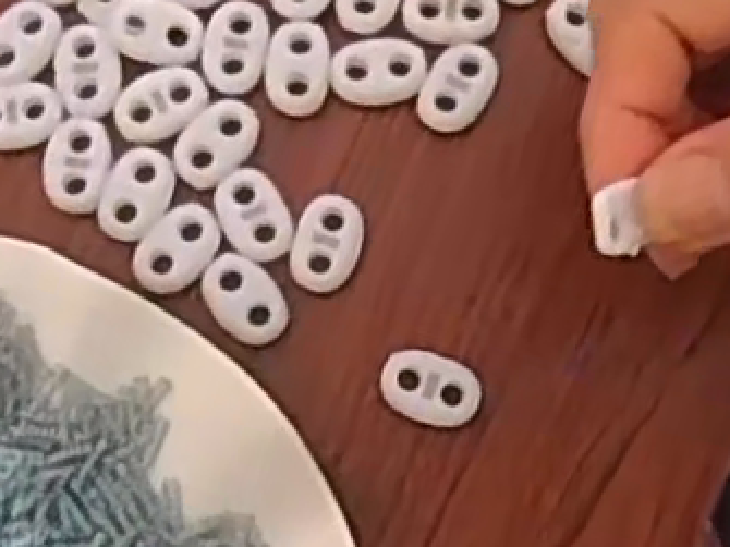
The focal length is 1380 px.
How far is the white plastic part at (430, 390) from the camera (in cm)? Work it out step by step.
Opposite edges: (378, 390), (482, 390)
Real size ≈ 2.4 cm
Apparent size = 482 − 378 = 104 px
Depth = focal length × real size ÷ apparent size = 1380 × 2.4 ÷ 104 = 31.8 cm
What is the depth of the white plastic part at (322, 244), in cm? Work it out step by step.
Opposite edges: (326, 194), (326, 295)
Real size ≈ 2.3 cm
Apparent size = 295 − 194 = 101 px
Depth = focal length × real size ÷ apparent size = 1380 × 2.3 ÷ 101 = 31.4 cm
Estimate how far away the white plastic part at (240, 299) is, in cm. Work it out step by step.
Opposite edges: (207, 267), (281, 335)
Real size ≈ 2.3 cm
Apparent size = √((281 − 207)² + (335 − 267)²) = 100 px
Depth = focal length × real size ÷ apparent size = 1380 × 2.3 ÷ 100 = 31.7 cm
